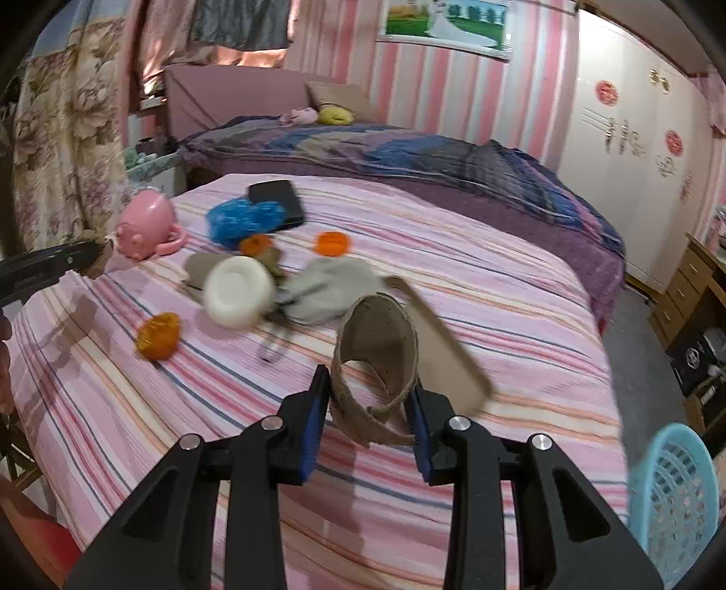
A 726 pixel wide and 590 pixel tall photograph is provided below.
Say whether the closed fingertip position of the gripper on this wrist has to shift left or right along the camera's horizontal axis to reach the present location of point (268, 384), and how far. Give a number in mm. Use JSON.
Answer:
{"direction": "left", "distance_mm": 65}

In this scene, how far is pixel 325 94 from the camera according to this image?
6.589 ft

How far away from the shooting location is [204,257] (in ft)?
0.790

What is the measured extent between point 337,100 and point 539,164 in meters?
1.843

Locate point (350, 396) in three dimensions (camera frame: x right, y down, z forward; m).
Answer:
(-0.005, 0.036, 0.097)

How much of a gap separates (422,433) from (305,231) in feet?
1.011

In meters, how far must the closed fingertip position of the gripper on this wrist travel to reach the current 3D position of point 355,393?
0.054

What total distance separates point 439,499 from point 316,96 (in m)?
2.675

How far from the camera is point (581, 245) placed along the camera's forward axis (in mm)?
653

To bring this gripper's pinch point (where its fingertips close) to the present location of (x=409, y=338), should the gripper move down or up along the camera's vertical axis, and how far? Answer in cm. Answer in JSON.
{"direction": "up", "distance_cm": 2.0}

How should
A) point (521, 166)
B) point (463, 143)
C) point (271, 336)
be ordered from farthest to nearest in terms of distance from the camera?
point (463, 143)
point (521, 166)
point (271, 336)

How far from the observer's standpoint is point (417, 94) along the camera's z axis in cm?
216.6

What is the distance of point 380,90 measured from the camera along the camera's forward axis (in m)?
2.274

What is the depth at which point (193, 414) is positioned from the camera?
13.9 cm

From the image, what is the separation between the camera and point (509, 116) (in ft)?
6.316

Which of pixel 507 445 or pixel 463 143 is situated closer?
pixel 507 445

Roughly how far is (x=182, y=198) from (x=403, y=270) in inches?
16.80

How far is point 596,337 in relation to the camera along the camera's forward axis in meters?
0.243

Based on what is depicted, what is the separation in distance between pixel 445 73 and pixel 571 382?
2.867m

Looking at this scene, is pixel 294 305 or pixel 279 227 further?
pixel 279 227

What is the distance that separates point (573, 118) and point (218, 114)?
245.1 cm

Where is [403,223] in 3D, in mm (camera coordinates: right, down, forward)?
(54, -100, 369)

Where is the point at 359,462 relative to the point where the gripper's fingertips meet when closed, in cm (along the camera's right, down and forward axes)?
(-0.4, 5.7, 1.1)

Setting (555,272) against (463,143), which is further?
(463,143)

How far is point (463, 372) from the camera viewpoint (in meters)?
0.194

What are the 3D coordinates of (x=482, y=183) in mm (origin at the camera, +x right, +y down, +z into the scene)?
(366, -355, 759)

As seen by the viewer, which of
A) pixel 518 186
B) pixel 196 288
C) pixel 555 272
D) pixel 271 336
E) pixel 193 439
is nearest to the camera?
pixel 193 439
